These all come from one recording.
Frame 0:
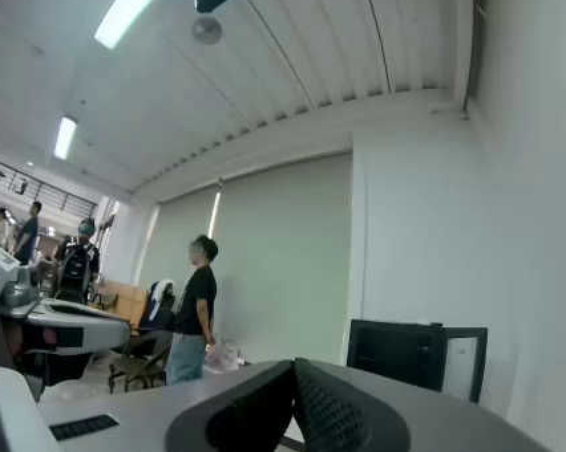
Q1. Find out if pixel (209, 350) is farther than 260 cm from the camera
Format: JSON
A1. {"value": false}

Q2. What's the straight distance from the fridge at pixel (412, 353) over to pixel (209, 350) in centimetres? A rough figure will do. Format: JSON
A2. {"value_cm": 187}

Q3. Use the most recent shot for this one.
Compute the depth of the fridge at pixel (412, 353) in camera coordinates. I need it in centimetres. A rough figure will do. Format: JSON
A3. {"value_cm": 68}

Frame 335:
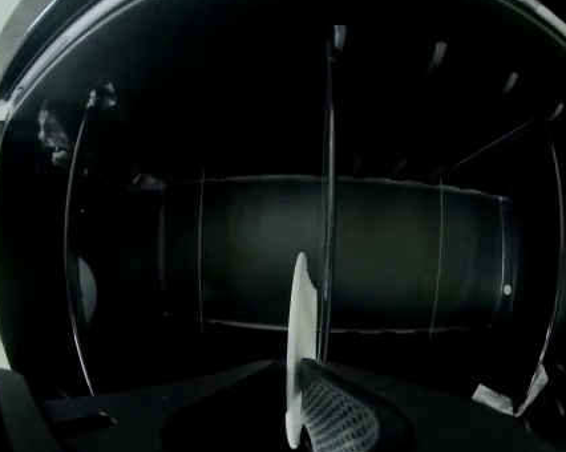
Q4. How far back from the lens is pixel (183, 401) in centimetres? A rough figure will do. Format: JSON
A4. {"value_cm": 5}

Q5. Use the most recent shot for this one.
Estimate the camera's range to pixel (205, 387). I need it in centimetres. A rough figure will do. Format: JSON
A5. {"value_cm": 6}

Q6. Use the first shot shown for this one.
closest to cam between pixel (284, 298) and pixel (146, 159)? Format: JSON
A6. {"value": "pixel (284, 298)"}

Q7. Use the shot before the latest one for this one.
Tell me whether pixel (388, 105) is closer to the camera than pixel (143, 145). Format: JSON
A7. {"value": true}

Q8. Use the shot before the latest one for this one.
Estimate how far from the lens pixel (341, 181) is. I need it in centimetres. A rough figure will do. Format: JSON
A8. {"value_cm": 190}

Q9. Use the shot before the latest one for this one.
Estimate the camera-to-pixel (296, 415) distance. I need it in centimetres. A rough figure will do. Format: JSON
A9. {"value_cm": 8}

